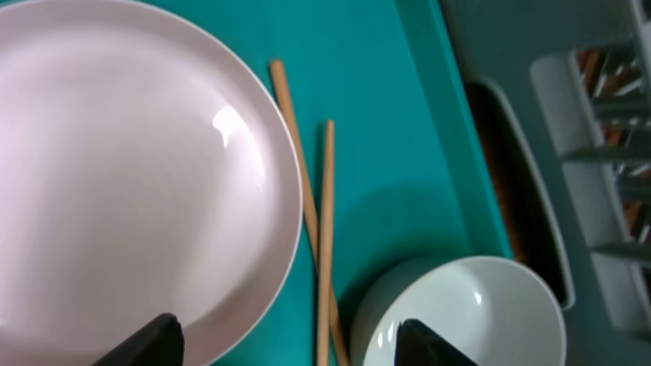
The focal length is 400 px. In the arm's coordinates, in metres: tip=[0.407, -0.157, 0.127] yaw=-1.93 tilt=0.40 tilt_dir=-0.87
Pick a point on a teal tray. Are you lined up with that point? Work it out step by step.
Teal tray: pixel (351, 26)
Where the gripper would land: (242, 230)
Gap right in the image ~ 0.059 m
Gap up in the image ~ 0.112 m
Image right, in the arm's axes = (cos(yaw), sin(yaw)) = (cos(-1.93), sin(-1.93)) = (-0.352, -0.936)
Image up, in the arm's axes = (-sin(yaw), cos(yaw)) = (0.936, -0.352)
Move = gap right * image right + gap up * image up = 0.059 * (-0.352, -0.936) + 0.112 * (0.936, -0.352) = (0.084, -0.095) m
Target = tip + move = (0.407, -0.157) + (0.084, -0.095) = (0.491, -0.252) m
Length of the move = sqrt(0.084**2 + (-0.095)**2) = 0.127 m
Lined up (within 0.02 m)? 0.127 >= 0.02, so no
